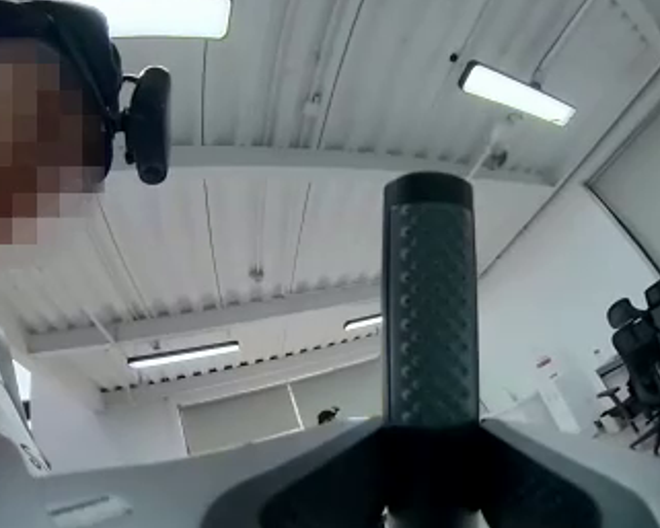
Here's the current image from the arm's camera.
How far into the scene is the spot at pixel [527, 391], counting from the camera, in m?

3.344 m

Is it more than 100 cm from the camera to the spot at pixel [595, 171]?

Yes

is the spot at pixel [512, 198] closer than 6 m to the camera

Yes

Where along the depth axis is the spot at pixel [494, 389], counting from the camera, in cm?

386.7 cm

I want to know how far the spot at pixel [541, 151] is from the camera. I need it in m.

2.500 m

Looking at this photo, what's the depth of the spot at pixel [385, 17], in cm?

140.9 cm

